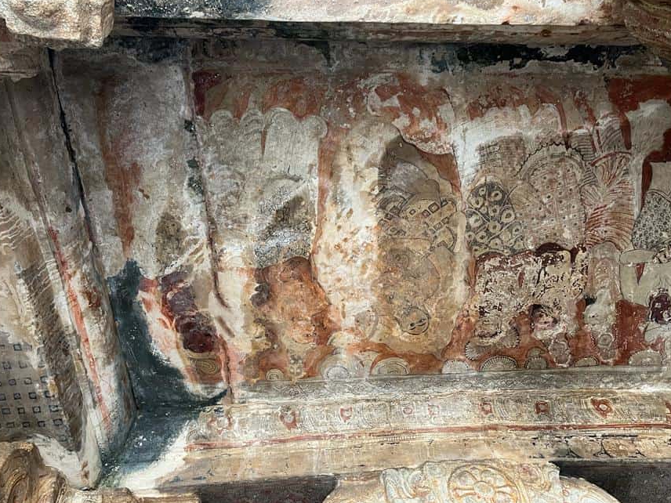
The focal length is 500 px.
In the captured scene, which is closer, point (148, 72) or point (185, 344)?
point (148, 72)

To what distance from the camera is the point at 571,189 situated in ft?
7.42

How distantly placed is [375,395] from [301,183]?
1242 millimetres

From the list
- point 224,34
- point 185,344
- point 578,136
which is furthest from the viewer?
point 185,344

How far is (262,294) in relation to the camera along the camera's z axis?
2.43 metres

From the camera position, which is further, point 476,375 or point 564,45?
point 476,375

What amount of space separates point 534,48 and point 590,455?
1955 millimetres

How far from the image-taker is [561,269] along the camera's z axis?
243cm

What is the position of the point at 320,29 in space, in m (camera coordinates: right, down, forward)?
(-0.05, -0.73, 1.62)

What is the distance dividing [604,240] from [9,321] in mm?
2614

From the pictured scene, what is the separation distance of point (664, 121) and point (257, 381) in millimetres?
2308

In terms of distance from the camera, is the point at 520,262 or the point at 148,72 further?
the point at 520,262

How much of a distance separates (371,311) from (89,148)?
4.82ft

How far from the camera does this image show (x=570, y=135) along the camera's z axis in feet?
7.08

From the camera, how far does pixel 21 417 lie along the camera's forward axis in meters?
2.16

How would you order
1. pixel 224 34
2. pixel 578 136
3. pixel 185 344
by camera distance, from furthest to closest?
pixel 185 344 → pixel 578 136 → pixel 224 34

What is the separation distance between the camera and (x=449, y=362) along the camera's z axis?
2640 mm

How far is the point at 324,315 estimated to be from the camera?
2.50 m

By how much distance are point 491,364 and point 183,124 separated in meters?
1.95

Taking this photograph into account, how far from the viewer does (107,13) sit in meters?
1.35

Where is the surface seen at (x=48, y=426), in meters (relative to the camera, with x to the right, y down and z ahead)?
(-1.24, 0.75, 2.20)

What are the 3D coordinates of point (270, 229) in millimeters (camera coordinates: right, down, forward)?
(-301, -100, 2305)

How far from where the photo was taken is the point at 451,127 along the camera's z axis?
214 centimetres
